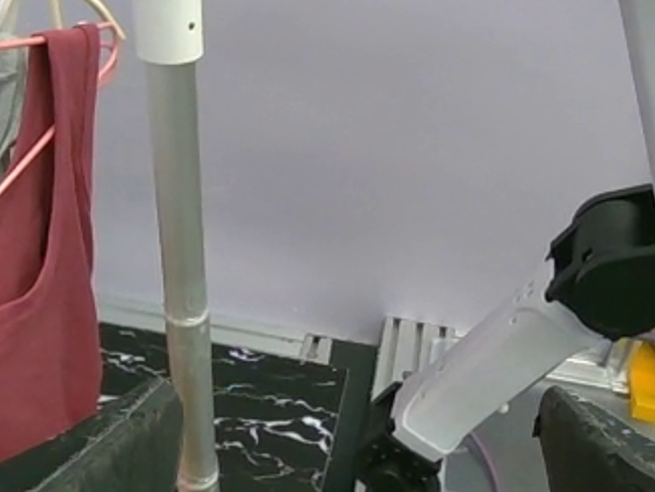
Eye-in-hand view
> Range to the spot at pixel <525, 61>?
800 millimeters
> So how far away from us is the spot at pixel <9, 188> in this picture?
542 millimeters
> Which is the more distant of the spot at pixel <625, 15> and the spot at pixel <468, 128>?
the spot at pixel <468, 128>
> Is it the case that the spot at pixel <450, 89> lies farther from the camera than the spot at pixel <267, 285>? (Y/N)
N
